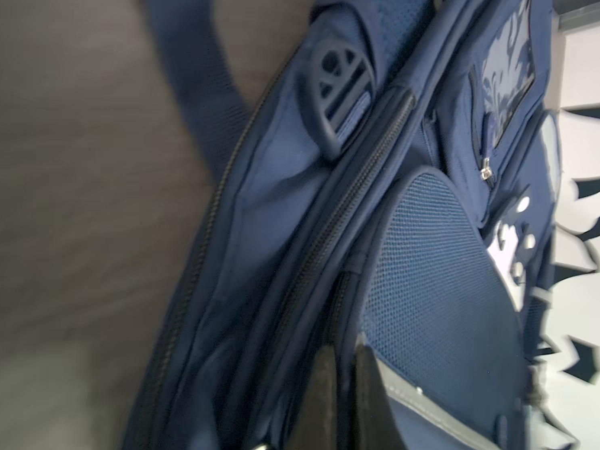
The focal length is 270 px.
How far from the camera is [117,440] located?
11.6cm

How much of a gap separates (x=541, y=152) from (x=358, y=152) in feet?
0.78

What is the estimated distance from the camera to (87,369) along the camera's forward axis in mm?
108

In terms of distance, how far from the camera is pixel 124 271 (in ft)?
0.36

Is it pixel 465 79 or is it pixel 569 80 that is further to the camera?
pixel 569 80

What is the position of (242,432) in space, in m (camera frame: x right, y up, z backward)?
(-0.018, -0.063, -0.095)

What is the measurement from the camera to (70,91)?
0.09m

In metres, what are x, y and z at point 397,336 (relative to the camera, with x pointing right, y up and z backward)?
(0.046, -0.048, -0.122)

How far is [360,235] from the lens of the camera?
0.330 ft

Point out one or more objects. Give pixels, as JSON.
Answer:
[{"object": "mesh pocket", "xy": [426, 272]}]

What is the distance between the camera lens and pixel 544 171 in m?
0.23

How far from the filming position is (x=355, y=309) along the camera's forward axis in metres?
0.09

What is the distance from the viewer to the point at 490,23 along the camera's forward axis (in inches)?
4.62

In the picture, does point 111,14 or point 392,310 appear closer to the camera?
point 111,14

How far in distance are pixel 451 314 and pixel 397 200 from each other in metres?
0.09
